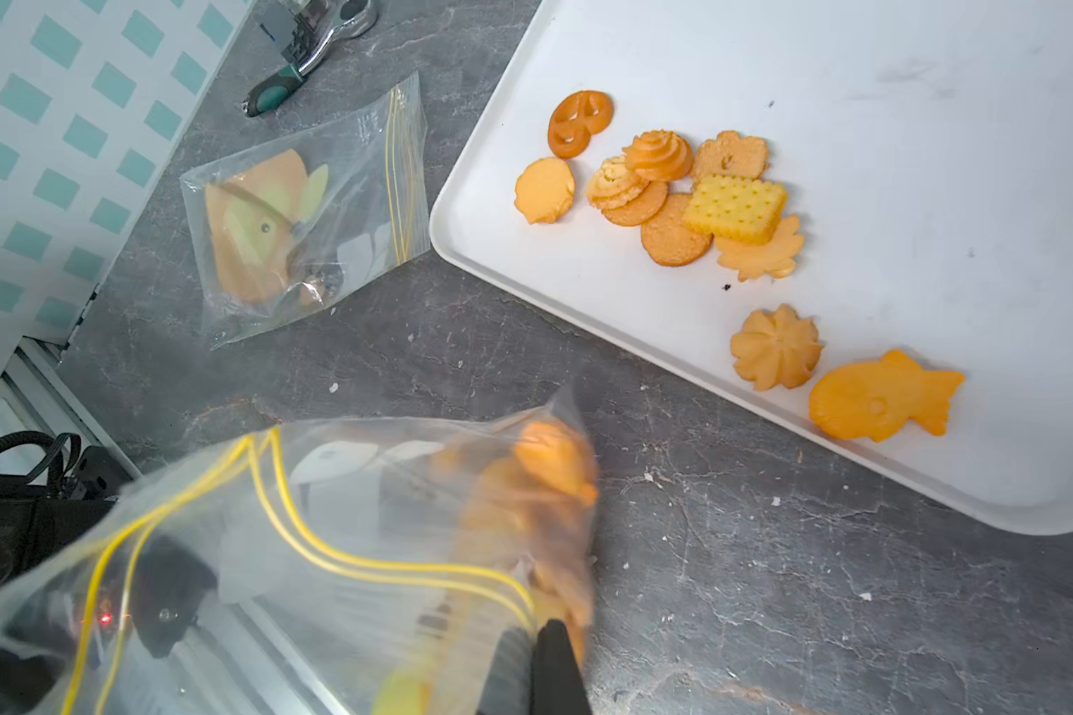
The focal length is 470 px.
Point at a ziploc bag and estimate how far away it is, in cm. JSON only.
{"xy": [305, 214], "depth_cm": 39.7}
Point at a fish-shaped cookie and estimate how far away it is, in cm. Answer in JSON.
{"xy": [869, 396], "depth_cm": 22.6}
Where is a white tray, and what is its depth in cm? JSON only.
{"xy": [985, 129], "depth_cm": 24.5}
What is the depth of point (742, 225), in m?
0.255
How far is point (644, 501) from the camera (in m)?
0.268
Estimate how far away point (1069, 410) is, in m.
0.212
